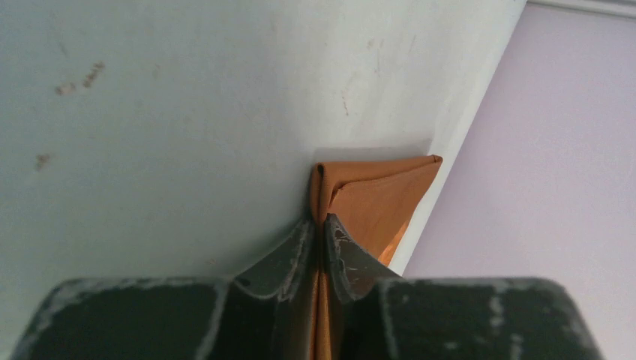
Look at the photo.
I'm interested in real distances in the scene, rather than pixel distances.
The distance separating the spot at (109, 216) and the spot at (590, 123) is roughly 0.69m.
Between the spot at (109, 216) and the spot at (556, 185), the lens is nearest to the spot at (109, 216).
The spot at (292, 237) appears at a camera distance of 0.11m.
